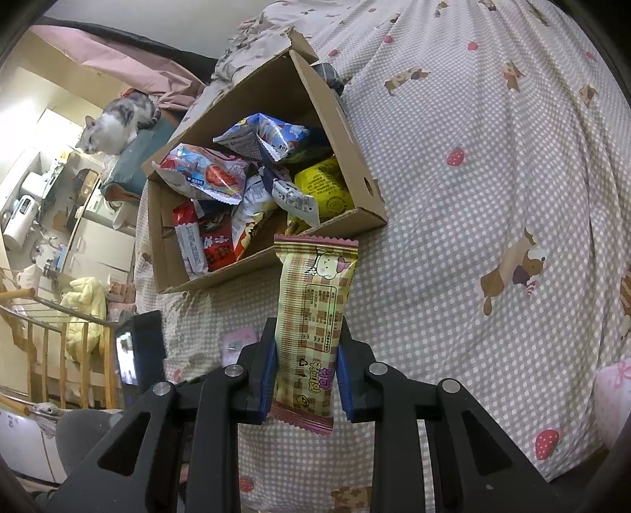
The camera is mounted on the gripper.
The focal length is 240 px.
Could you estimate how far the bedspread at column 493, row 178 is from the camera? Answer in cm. 15.7 centimetres.
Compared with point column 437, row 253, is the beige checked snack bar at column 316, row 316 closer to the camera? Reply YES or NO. YES.
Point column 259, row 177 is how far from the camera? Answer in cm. 24.8 centimetres.
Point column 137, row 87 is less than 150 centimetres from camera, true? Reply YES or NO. YES.
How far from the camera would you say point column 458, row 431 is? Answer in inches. 1.7 inches.
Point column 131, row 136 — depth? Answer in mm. 524 millimetres.
